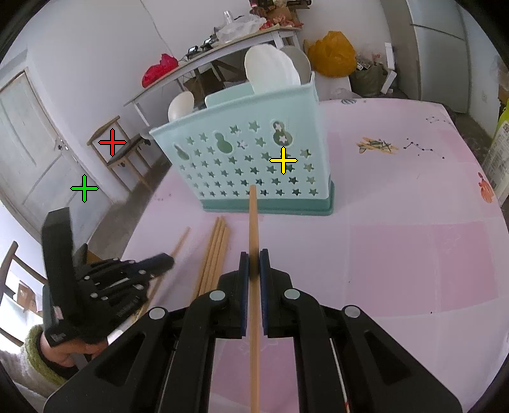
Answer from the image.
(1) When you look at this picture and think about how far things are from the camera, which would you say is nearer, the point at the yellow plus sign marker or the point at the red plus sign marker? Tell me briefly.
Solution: The nearer one is the point at the yellow plus sign marker.
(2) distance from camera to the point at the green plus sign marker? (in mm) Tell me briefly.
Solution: The depth is 1394 mm.
